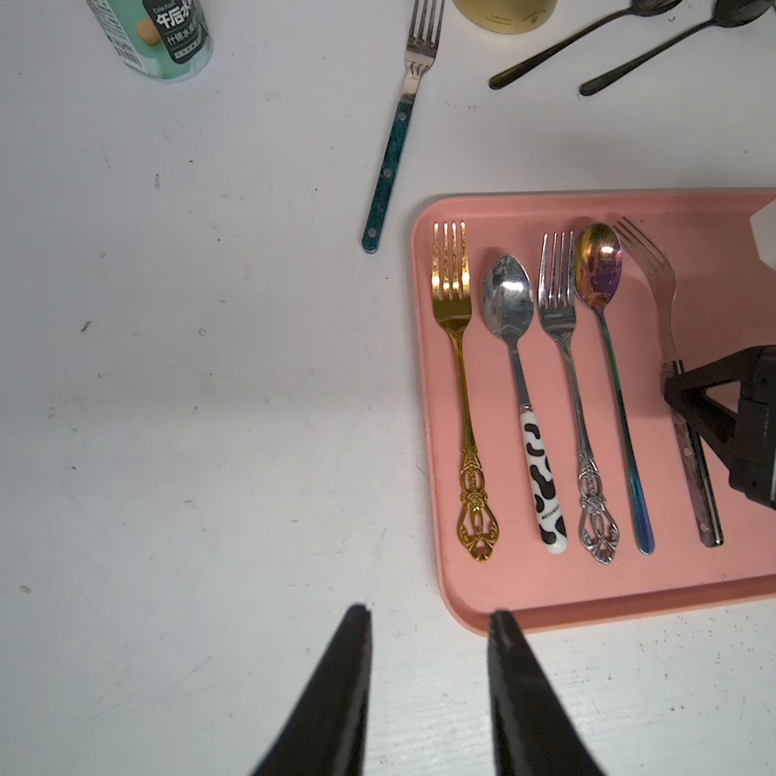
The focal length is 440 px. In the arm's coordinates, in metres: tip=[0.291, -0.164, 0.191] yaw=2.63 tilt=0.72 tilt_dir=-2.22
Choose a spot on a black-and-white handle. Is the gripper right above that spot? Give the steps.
Black-and-white handle: at (543, 483)
Going straight down, the gripper lands at: (399, 540)
Offset right in the picture: about 0.089 m
Offset up in the picture: about 0.032 m
Picture right, in the arm's axes = (cos(yaw), sin(yaw)) = (cos(2.63), sin(2.63)) = (-0.872, 0.490)
Picture up, in the arm's axes = (-sin(yaw), cos(yaw)) = (-0.490, -0.872)
Move = offset right * picture right + offset up * picture up = 0.089 * (-0.872, 0.490) + 0.032 * (-0.490, -0.872) = (-0.093, 0.016) m
Goal = tip + move = (0.291, -0.164) + (-0.093, 0.016) = (0.198, -0.148) m
Distance to move = sqrt((-0.093)^2 + 0.016^2) = 0.094 m
Lined up (within 0.02 m)? 0.094 >= 0.02, so no
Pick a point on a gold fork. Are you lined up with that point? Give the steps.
Gold fork: at (451, 317)
Going straight down, the gripper lands at: (399, 540)
Offset right in the picture: about 0.033 m
Offset up in the picture: about 0.134 m
Picture right, in the arm's axes = (cos(yaw), sin(yaw)) = (cos(2.63), sin(2.63)) = (-0.872, 0.490)
Picture up, in the arm's axes = (-sin(yaw), cos(yaw)) = (-0.490, -0.872)
Move = offset right * picture right + offset up * picture up = 0.033 * (-0.872, 0.490) + 0.134 * (-0.490, -0.872) = (-0.094, -0.101) m
Goal = tip + move = (0.291, -0.164) + (-0.094, -0.101) = (0.197, -0.265) m
Distance to move = sqrt((-0.094)^2 + (-0.101)^2) = 0.138 m
Lined up (within 0.02 m)? 0.138 >= 0.02, so no
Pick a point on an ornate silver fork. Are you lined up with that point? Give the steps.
Ornate silver fork: at (560, 317)
Going straight down, the gripper lands at: (399, 540)
Offset right in the picture: about 0.109 m
Offset up in the picture: about 0.138 m
Picture right, in the arm's axes = (cos(yaw), sin(yaw)) = (cos(2.63), sin(2.63)) = (-0.872, 0.490)
Picture up, in the arm's axes = (-sin(yaw), cos(yaw)) = (-0.490, -0.872)
Move = offset right * picture right + offset up * picture up = 0.109 * (-0.872, 0.490) + 0.138 * (-0.490, -0.872) = (-0.163, -0.067) m
Goal = tip + move = (0.291, -0.164) + (-0.163, -0.067) = (0.128, -0.231) m
Distance to move = sqrt((-0.163)^2 + (-0.067)^2) = 0.176 m
Lined up (within 0.02 m)? 0.176 >= 0.02, so no
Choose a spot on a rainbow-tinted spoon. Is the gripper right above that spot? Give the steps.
Rainbow-tinted spoon: at (598, 264)
Going straight down, the gripper lands at: (399, 540)
Offset right in the picture: about 0.134 m
Offset up in the picture: about 0.170 m
Picture right, in the arm's axes = (cos(yaw), sin(yaw)) = (cos(2.63), sin(2.63)) = (-0.872, 0.490)
Picture up, in the arm's axes = (-sin(yaw), cos(yaw)) = (-0.490, -0.872)
Move = offset right * picture right + offset up * picture up = 0.134 * (-0.872, 0.490) + 0.170 * (-0.490, -0.872) = (-0.200, -0.083) m
Goal = tip + move = (0.291, -0.164) + (-0.200, -0.083) = (0.091, -0.247) m
Distance to move = sqrt((-0.200)^2 + (-0.083)^2) = 0.217 m
Lined up (within 0.02 m)? 0.217 >= 0.02, so no
